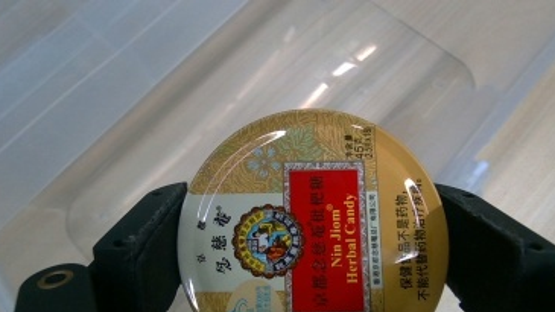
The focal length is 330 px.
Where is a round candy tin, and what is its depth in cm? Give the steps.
Location: (312, 251)
Endpoints: (180, 236), (446, 236)
Apparent size = 446 - 180 = 266 px
Actual size ≈ 6.5 cm
Distance from the camera = focal length · actual size / apparent size = 330 · 6.5 / 266 = 8.1 cm
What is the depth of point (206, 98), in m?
0.265
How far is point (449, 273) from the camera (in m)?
0.088
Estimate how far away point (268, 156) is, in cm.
8.2
